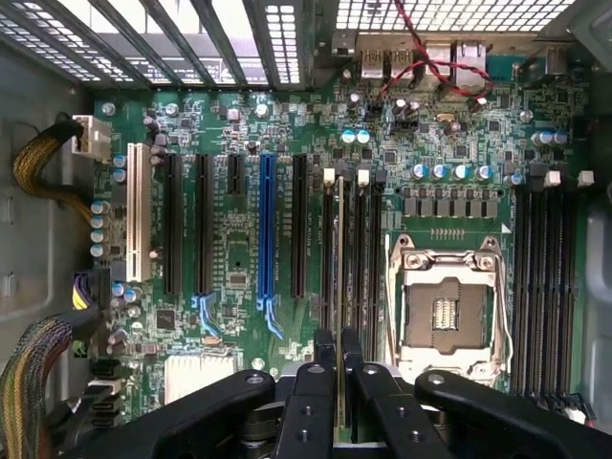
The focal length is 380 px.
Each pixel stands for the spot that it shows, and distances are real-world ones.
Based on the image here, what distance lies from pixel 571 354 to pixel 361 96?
213 mm

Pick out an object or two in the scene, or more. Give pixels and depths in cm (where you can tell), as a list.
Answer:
- CPU socket (448,311): 24.2 cm
- ram (338,258)

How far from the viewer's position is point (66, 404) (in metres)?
0.236

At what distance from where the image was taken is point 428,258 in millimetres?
239

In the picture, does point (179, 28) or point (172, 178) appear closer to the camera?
point (179, 28)

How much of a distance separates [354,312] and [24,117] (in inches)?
8.49

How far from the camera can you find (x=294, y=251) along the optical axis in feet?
0.785

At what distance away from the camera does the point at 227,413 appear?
0.090 metres

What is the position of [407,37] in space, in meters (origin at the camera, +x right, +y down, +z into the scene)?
(0.057, -0.110, 0.209)

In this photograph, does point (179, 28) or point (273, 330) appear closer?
point (179, 28)

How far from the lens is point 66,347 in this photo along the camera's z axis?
17.6 centimetres

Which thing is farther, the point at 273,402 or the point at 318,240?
the point at 318,240

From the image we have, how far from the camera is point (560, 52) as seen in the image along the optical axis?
21.5 cm

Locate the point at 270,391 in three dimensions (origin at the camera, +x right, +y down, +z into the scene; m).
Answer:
(-0.009, 0.042, 0.100)

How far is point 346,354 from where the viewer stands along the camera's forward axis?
129mm

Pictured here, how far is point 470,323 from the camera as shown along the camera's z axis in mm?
241

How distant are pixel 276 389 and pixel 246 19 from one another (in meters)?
0.147

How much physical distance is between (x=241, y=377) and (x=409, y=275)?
0.156 m
